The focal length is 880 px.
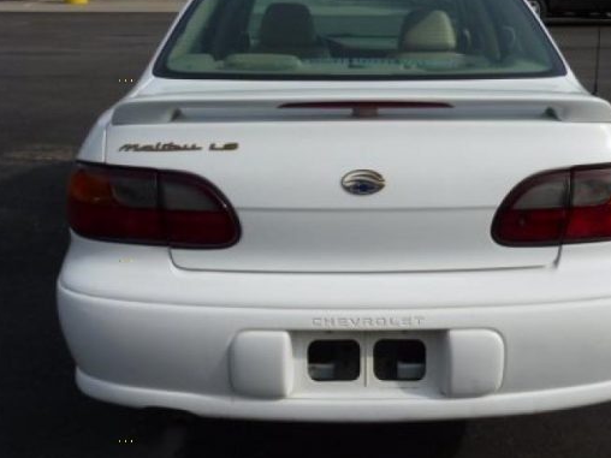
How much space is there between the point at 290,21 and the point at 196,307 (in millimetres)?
1479

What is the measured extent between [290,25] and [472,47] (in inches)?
28.0

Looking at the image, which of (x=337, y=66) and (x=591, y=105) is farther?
(x=337, y=66)

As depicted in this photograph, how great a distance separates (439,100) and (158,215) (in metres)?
0.86

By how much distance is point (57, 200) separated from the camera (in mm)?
5655

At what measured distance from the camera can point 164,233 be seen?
2.42 m

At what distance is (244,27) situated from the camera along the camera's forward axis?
3.49 metres

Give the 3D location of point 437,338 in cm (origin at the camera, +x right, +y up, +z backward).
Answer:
(35, -29, -232)

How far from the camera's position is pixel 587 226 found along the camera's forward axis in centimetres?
239

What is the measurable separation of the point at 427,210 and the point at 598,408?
128cm

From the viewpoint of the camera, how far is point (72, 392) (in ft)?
10.8

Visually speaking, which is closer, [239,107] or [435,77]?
[239,107]

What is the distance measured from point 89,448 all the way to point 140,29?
1524cm

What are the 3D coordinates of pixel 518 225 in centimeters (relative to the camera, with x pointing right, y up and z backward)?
(58, 1, -235)

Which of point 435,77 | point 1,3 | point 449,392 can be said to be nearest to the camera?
point 449,392

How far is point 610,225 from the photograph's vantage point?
7.88 feet

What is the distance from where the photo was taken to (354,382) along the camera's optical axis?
238 centimetres

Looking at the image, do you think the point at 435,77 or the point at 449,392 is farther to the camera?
the point at 435,77

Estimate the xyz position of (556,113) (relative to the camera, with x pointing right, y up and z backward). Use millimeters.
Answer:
(707, 325, -2430)

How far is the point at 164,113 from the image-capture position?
245 centimetres

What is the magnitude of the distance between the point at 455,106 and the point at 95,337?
1183mm

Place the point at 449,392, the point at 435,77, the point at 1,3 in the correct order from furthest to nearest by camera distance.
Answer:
the point at 1,3
the point at 435,77
the point at 449,392

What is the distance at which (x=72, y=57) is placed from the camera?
12.6m
